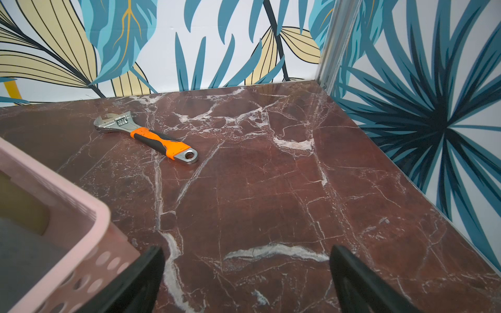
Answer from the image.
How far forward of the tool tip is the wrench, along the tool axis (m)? ~0.168 m
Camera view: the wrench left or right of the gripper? left
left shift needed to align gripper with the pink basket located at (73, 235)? yes
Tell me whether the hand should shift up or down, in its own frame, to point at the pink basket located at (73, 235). down
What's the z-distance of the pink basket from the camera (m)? ~0.182 m
